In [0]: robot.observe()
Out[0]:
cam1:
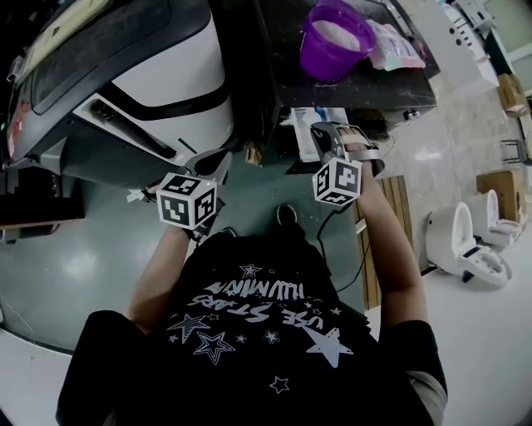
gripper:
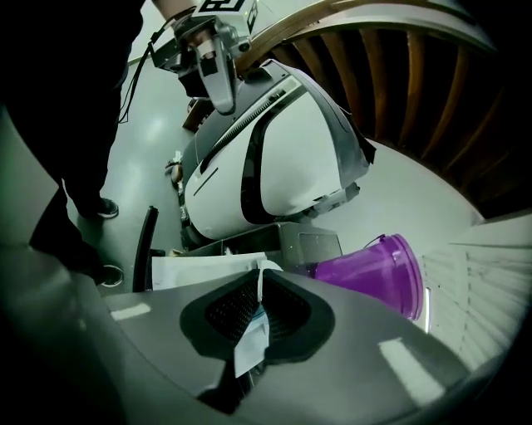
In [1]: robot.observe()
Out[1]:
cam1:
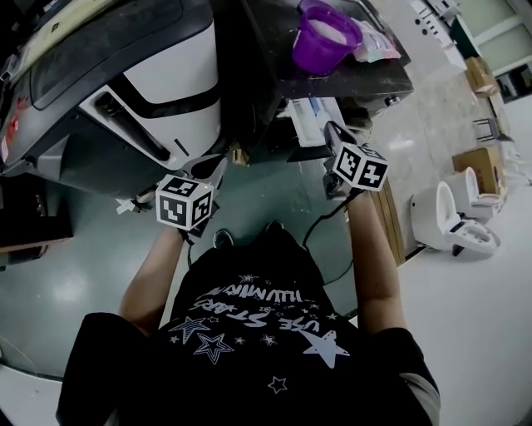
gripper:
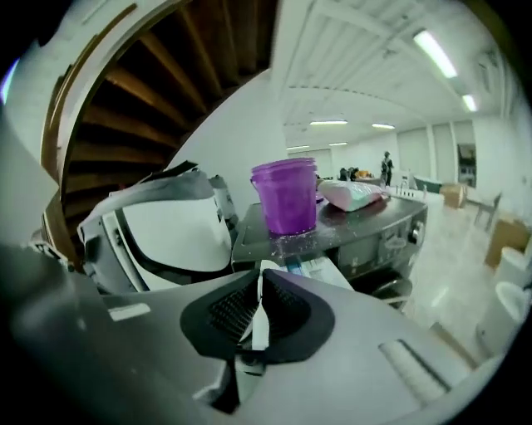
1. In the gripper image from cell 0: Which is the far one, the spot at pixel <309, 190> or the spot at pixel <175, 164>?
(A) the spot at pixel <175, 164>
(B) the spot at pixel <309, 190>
(A)
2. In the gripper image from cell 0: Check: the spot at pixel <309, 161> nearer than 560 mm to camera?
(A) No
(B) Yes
(B)
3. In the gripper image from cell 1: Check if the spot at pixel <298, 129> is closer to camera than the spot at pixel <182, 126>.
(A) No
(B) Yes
(A)
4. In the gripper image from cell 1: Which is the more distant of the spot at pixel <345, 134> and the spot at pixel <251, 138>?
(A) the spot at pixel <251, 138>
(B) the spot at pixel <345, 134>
(B)
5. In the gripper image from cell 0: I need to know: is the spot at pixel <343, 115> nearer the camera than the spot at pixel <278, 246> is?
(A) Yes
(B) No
(B)
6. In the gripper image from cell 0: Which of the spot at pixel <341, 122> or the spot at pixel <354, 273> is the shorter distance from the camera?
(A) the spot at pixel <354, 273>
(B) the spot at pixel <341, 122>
(A)
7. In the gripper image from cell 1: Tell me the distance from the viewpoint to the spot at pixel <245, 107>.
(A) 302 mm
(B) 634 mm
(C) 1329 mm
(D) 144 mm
(C)
